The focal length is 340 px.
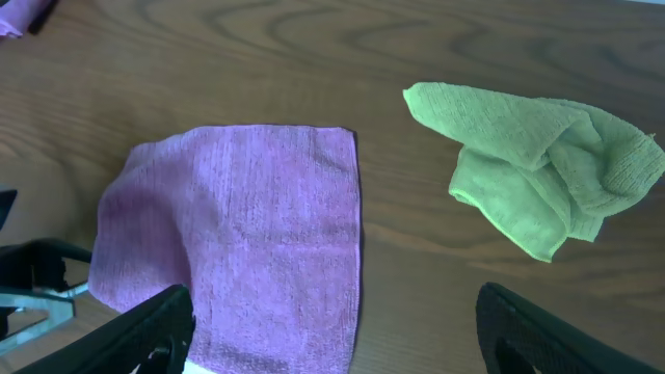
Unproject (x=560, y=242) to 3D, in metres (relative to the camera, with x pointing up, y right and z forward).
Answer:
(-0.059, 0.236, 0.342)

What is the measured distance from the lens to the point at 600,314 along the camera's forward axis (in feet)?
1.101

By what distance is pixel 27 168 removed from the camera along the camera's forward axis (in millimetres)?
446

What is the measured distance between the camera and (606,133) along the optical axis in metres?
0.347

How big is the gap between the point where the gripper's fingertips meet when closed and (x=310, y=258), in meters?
0.287

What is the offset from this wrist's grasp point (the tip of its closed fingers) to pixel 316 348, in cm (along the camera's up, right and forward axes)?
(-13.8, -1.4, 26.1)

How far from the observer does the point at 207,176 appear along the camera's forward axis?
41.2cm

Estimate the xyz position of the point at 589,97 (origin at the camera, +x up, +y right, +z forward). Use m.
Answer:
(0.101, 0.298, 0.383)

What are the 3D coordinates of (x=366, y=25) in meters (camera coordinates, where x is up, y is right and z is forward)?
(0.207, 0.048, 0.436)

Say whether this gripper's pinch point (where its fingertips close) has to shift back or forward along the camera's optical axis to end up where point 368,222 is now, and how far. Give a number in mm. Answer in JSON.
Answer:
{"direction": "forward", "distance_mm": 286}

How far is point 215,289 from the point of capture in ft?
1.250

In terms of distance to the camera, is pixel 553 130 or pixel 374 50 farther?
pixel 374 50

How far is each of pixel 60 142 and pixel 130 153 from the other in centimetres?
10.6

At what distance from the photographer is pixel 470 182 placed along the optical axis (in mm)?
356

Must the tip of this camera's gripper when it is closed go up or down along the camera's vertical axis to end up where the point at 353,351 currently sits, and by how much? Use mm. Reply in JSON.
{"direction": "down", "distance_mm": 141}

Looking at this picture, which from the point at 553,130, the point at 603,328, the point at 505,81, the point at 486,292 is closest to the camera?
the point at 486,292

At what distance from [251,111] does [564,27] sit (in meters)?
0.396

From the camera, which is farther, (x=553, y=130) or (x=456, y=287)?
(x=456, y=287)

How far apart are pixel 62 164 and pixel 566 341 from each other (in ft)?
1.812

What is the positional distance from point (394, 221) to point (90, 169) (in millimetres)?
392

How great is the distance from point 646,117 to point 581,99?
6.8cm

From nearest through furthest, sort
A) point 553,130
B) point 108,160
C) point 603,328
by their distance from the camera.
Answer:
point 553,130 < point 603,328 < point 108,160

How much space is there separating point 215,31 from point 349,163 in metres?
0.265

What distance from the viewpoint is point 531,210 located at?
353 millimetres

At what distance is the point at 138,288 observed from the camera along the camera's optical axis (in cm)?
38.6

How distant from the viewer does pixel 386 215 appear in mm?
381

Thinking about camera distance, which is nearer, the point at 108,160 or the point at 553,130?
the point at 553,130
